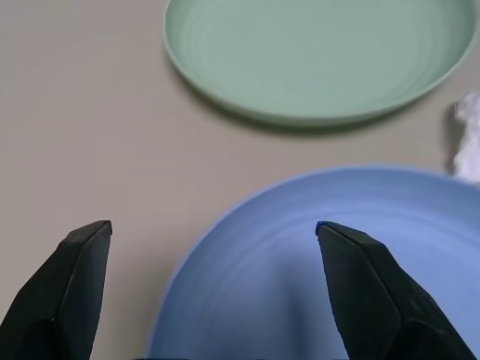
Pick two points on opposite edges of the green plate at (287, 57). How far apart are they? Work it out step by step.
Physical size: about 17.0 cm
Edge pixels: (170, 57), (463, 57)
Size in the image = 463 - 170 = 293 px
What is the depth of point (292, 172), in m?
0.211
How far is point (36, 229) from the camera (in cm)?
22.1
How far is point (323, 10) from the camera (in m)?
0.260
